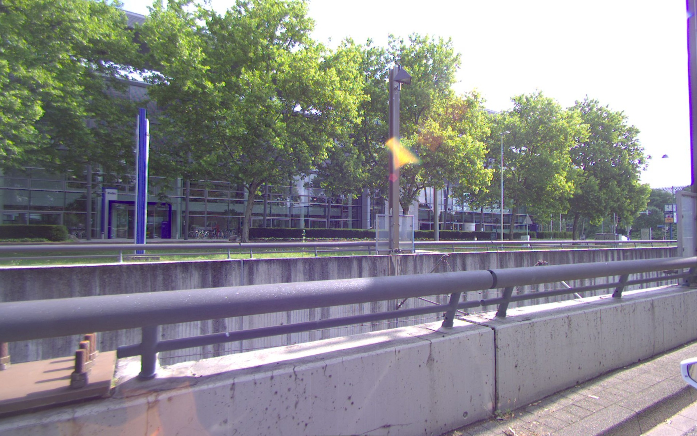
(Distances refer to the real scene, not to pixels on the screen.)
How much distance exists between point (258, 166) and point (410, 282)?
11716 mm

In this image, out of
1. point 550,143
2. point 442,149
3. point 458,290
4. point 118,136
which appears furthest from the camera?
point 550,143

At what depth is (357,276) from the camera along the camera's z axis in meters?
11.2

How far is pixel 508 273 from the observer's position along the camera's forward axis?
48.9ft

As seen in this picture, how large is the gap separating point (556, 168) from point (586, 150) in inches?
424

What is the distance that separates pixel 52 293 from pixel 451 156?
73.6 ft

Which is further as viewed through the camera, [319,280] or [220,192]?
[220,192]

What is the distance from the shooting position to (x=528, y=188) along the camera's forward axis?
3737cm

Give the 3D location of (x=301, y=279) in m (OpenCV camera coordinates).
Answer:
(-1.41, 1.61, 10.22)

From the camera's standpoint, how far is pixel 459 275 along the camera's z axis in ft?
44.1

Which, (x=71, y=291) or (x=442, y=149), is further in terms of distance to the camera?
(x=442, y=149)

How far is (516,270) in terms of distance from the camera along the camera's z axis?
15.2 meters

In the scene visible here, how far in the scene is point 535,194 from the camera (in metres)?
40.2

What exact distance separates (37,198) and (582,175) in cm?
6088

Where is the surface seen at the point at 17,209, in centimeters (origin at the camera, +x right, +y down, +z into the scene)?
(-3097, -97, 3319)

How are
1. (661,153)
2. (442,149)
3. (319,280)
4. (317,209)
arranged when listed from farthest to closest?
(317,209), (661,153), (442,149), (319,280)

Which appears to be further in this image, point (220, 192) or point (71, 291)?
point (220, 192)

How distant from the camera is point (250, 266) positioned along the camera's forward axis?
944cm

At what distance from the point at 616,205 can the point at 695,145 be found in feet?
137

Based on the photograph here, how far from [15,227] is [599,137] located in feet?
172

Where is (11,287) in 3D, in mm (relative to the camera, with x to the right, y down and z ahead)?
(-6702, 1266, 7061)

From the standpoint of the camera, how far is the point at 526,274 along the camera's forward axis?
1561cm

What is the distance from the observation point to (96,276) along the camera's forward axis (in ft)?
25.5
